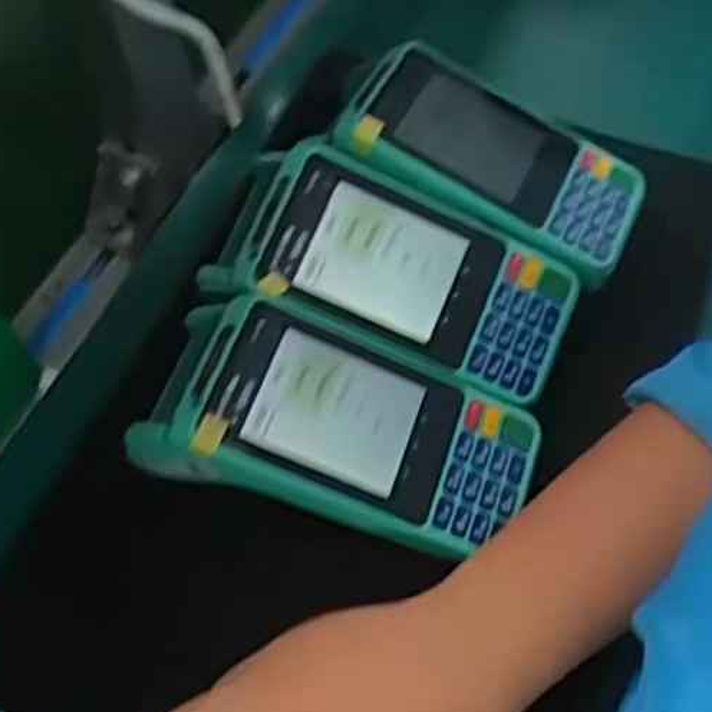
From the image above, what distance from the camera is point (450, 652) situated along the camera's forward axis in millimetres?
323

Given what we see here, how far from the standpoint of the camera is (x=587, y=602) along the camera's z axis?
1.048ft

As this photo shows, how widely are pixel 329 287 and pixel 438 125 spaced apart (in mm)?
113

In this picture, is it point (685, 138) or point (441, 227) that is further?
point (685, 138)

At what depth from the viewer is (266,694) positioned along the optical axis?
308 millimetres

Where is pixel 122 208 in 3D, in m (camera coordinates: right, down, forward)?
(-0.126, -0.080, 0.487)

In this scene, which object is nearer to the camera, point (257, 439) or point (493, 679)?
point (493, 679)

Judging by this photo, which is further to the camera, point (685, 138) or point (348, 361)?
point (685, 138)

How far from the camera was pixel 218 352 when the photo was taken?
1.204ft

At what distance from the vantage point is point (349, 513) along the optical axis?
1.183ft

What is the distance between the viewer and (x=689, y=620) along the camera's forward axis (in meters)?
0.24

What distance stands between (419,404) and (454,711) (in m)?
0.13

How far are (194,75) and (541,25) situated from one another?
0.69m

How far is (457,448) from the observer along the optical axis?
37.8cm

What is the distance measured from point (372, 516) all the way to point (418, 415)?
50 millimetres

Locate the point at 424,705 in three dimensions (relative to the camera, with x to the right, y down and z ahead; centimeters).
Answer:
(2.4, 12.4, 31.0)

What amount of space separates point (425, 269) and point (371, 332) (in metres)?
0.04

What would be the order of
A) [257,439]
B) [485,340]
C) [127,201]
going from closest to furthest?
[257,439] < [485,340] < [127,201]

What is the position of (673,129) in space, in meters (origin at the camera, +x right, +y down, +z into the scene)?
(0.402, -0.286, 1.100)

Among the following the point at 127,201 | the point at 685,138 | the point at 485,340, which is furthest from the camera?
the point at 685,138

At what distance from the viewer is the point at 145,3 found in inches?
15.58

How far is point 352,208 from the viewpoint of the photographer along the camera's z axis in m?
0.40

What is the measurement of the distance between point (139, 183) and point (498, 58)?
2.522 ft
